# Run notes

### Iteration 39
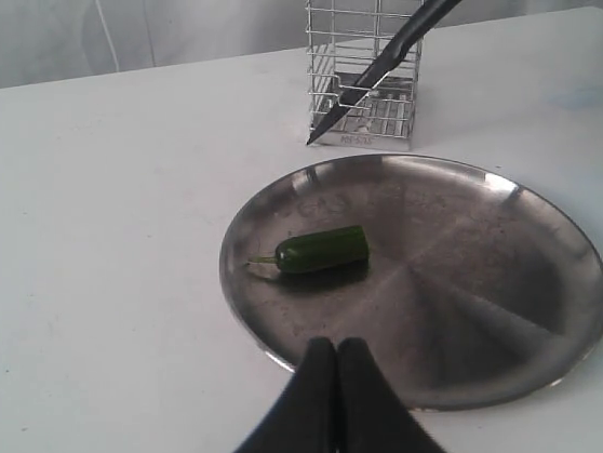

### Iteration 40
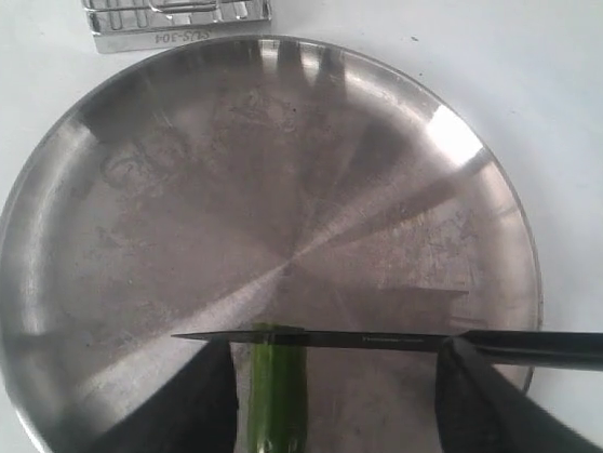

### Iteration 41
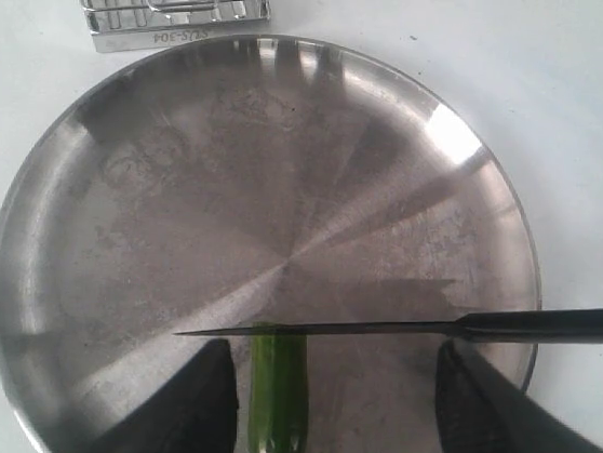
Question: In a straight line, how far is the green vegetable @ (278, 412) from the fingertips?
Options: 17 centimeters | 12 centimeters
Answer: 12 centimeters

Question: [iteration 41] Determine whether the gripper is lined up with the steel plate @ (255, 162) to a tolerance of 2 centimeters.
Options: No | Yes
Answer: No

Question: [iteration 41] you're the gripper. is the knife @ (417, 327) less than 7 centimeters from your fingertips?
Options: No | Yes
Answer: No

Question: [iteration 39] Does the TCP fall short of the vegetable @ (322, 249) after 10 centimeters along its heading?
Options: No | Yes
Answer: Yes

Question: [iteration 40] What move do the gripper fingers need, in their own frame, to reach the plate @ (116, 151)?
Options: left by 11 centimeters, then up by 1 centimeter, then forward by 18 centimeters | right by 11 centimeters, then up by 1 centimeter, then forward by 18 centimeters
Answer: left by 11 centimeters, then up by 1 centimeter, then forward by 18 centimeters

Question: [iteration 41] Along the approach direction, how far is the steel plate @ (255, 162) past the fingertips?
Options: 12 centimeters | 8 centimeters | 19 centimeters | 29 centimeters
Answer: 19 centimeters

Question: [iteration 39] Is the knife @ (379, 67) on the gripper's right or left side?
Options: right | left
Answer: right

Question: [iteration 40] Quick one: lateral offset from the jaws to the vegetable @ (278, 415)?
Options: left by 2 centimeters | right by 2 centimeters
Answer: left by 2 centimeters

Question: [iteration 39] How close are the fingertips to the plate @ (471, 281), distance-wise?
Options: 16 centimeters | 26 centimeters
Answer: 26 centimeters

